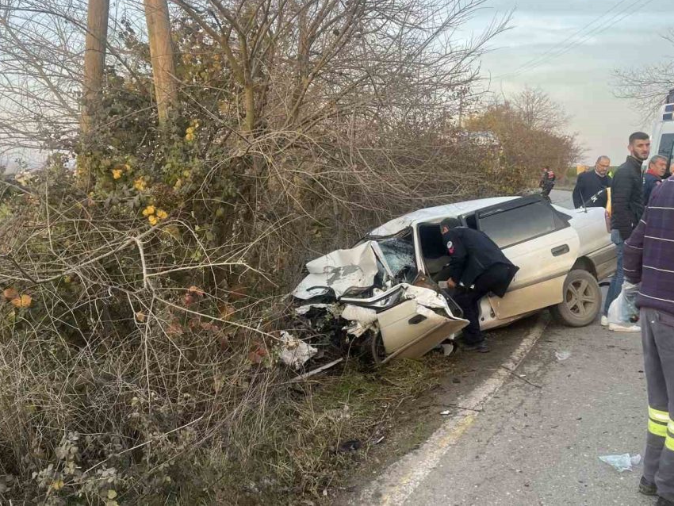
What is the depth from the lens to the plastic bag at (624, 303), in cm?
437.1
